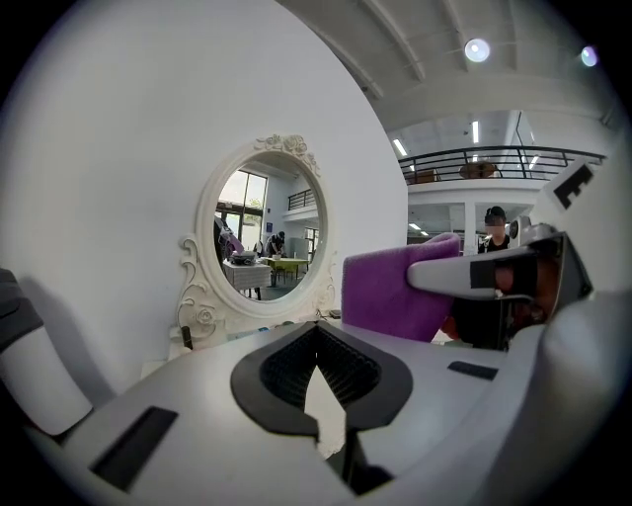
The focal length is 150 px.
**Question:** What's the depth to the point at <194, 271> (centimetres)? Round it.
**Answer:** 34

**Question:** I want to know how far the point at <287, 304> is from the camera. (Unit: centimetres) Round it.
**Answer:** 57

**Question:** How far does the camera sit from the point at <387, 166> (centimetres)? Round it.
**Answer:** 115

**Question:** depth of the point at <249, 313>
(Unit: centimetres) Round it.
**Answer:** 46

